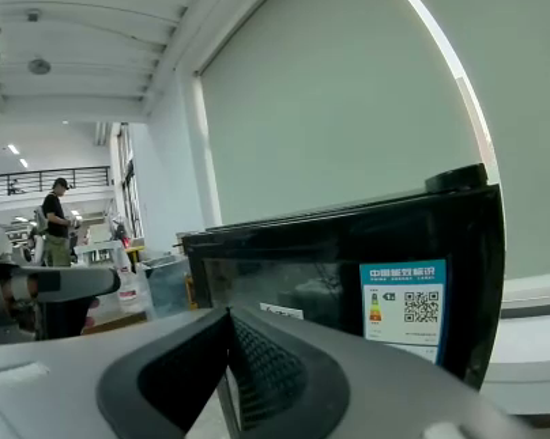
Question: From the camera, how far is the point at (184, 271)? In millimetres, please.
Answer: 1556

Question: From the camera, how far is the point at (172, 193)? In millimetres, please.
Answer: 2094

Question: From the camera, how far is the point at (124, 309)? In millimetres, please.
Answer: 1935

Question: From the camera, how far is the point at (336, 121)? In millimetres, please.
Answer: 1085

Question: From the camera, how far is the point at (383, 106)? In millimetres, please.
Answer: 917

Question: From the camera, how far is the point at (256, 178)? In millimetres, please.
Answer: 1533

